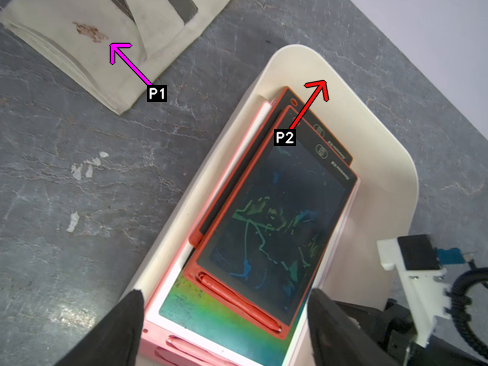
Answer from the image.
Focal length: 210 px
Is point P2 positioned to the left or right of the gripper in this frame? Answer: Right.
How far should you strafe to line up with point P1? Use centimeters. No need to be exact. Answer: Left by 11 cm.
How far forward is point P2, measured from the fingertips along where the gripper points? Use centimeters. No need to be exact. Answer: 19 cm.
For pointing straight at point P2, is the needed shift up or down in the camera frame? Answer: Up.
